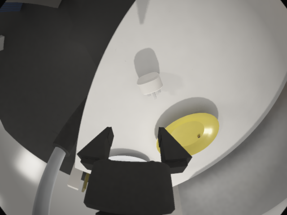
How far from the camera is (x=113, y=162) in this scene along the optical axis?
2.70 inches

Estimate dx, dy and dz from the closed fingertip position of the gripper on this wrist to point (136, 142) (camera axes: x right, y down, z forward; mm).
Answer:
(-12, 74, 184)

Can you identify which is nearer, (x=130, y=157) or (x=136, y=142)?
(x=136, y=142)

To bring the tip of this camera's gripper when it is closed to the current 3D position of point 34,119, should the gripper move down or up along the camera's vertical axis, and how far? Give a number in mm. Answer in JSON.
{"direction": "down", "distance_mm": 194}

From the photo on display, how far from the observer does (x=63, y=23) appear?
66.0cm

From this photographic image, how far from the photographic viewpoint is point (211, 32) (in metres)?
0.15

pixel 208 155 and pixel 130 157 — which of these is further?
pixel 208 155

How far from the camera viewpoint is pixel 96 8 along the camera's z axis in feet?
2.10

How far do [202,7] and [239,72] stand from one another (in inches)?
7.25

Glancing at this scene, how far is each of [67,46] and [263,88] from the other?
1.48 metres

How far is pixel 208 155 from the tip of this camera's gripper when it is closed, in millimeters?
440

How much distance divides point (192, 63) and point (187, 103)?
9.4 cm

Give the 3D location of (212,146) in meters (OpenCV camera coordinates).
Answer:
(0.277, 0.158, 0.356)

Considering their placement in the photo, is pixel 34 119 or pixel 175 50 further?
pixel 34 119

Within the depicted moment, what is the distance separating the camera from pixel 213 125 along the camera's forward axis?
0.26 m

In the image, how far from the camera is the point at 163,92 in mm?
225

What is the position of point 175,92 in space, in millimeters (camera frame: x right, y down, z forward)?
(70, -32, 226)

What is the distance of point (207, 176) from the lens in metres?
0.55

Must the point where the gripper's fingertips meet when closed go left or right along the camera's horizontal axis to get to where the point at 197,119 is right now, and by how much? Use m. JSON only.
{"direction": "right", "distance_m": 0.155}

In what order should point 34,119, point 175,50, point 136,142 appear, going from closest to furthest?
1. point 175,50
2. point 136,142
3. point 34,119

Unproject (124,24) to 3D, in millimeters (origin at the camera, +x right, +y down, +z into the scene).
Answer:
(-33, -145, 149)

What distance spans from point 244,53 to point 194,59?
0.16 meters

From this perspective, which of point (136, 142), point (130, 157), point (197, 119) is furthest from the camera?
point (130, 157)

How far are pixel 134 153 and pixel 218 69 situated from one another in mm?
347

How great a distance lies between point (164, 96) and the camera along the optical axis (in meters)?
0.23

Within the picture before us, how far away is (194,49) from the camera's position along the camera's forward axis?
17.4 centimetres

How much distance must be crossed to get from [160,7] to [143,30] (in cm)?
5.6
